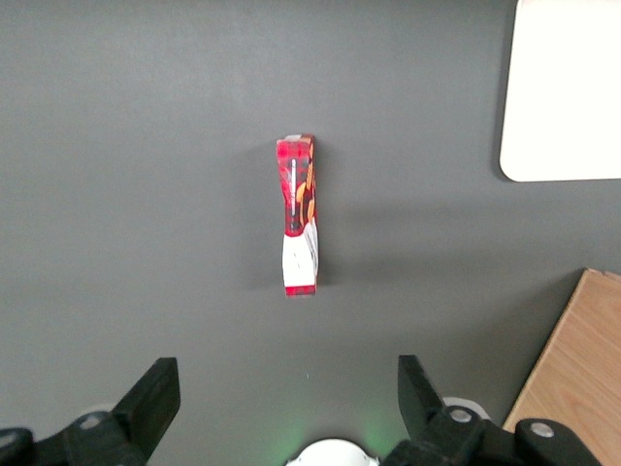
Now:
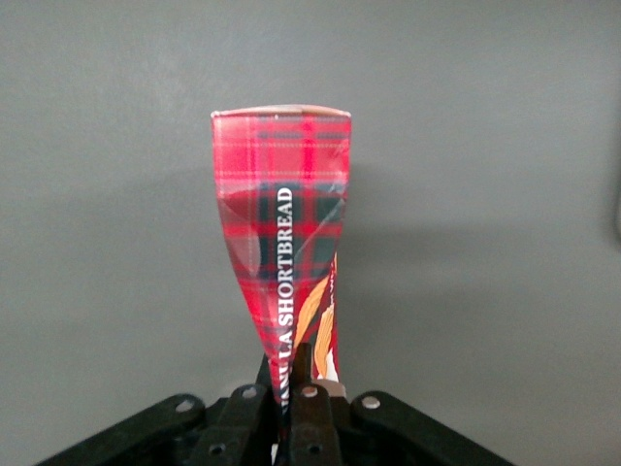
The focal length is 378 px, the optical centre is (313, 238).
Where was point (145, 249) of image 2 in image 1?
[228, 179]
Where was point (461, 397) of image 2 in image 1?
[404, 264]
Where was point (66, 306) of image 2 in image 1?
[189, 210]
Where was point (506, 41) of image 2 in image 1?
[421, 58]
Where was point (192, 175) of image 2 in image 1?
[252, 139]
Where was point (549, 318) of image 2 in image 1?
[455, 217]
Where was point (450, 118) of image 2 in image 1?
[391, 103]
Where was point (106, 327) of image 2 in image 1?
[209, 222]
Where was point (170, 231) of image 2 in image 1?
[241, 169]
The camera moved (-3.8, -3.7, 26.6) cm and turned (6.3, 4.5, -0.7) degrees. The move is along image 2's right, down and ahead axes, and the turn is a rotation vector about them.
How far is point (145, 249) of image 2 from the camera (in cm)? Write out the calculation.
In image 1: (228, 179)
Lens distortion: small
Without the rotation = (228, 179) rotated by (-6.3, -4.5, 0.7) degrees = (198, 219)
Shift in x = 198 - 145 = 53 px
Pixels from centre = 198 - 313 = -115 px
Depth = (focal length * move right - pixels from centre * move ahead) / shift = (378 * (-3.8) - (-115) * 26.6) / 53 = (-1436.4 - (-3059)) / 53 = 1622.6 / 53 = 30.6 cm
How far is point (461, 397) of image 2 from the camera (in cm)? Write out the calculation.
In image 1: (404, 264)
Lens distortion: small
Without the rotation = (404, 264) rotated by (-6.3, -4.5, 0.7) degrees = (374, 306)
Shift in y = 306 - 397 = -91 px
Pixels from centre = 306 - 238 = 68 px
Depth = (focal length * move down - pixels from centre * move ahead) / shift = (378 * (-3.7) - 68 * 26.6) / (-91) = (-1398.6 - 1808.8) / (-91) = -3207.4 / (-91) = 35.2 cm
